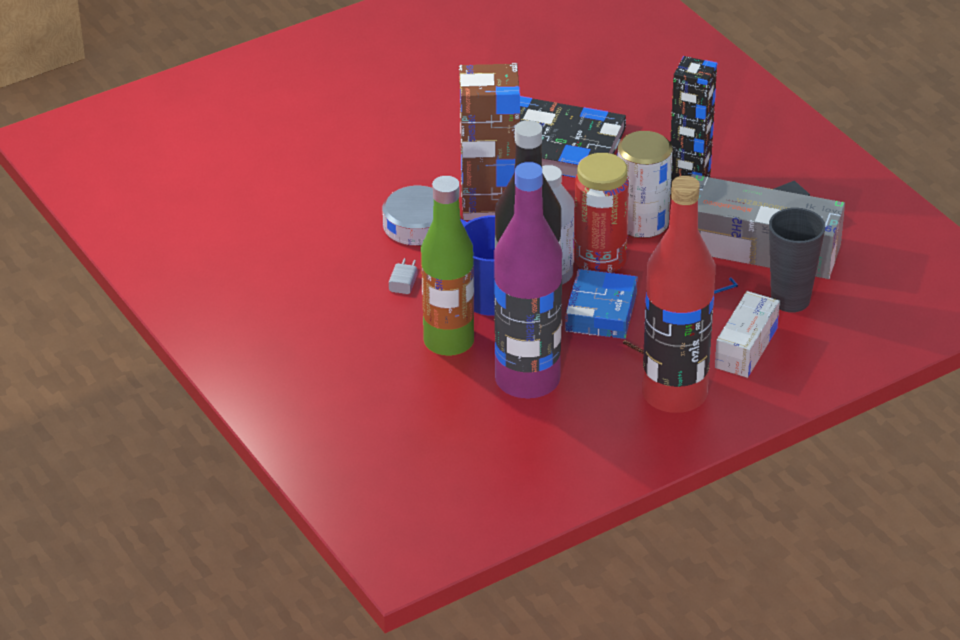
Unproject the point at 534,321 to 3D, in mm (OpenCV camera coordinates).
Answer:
(61, 2, 3039)

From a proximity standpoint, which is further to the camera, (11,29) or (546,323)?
(11,29)

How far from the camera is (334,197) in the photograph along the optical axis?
3403mm

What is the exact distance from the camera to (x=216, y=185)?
342.4cm

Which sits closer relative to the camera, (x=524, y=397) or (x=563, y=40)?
(x=524, y=397)

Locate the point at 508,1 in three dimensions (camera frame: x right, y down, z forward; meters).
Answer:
(0.039, -0.441, 3.735)

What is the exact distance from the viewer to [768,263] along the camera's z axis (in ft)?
10.781

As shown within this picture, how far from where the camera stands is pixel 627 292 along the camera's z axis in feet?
10.542

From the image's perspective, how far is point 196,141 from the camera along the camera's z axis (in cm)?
349.5

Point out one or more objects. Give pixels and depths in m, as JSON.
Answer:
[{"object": "can", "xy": [647, 182], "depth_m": 3.274}, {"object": "box", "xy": [692, 117], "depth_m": 3.311}]

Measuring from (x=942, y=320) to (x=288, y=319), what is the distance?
779mm

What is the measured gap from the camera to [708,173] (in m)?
3.396

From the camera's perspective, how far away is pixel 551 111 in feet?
11.488

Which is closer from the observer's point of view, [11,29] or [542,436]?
[542,436]

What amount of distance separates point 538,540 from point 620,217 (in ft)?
1.560

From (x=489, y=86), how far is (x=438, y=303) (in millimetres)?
300

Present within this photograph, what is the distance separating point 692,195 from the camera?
9.579ft

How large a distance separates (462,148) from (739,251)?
0.360 m
